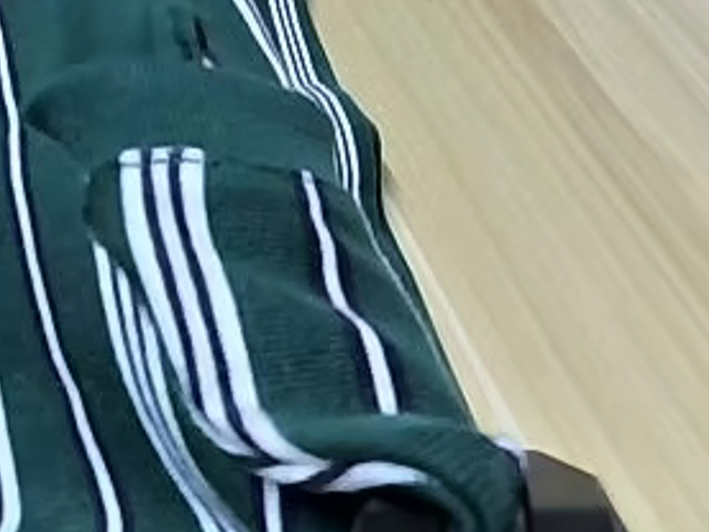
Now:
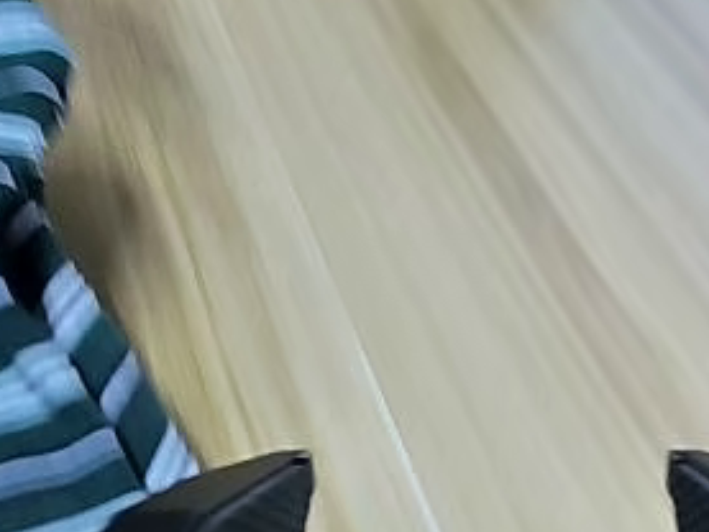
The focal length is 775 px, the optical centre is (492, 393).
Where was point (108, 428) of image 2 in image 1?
moved
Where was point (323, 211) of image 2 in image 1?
[325, 37]
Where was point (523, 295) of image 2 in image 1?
[530, 115]
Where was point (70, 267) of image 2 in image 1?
moved
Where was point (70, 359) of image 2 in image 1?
moved
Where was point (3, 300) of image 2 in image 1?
moved
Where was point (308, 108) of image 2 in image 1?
out of view
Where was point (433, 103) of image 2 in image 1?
out of view
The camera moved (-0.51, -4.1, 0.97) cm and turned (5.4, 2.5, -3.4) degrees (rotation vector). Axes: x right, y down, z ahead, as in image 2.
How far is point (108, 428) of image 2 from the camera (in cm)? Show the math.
Same point in image 1: it moved, so can't triangulate
Depth ≈ 19.1 cm
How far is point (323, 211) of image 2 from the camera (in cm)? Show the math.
Same point in image 1: (325, 37)
Lens distortion: small
Corrected for the turn = (325, 37) rotated by (-5.4, -2.5, 3.4) degrees = (315, 109)
Disparity in y = 109 - 211 = -102 px
Pixels from centre = 109 - 393 = -284 px
Depth = (focal length · move down - pixels from centre · move ahead) / disparity = (775 · (-4.1) - (-284) · 0.97) / (-102) = (-3177.5 - (-275.48)) / (-102) = -2902.02 / (-102) = 28.5 cm
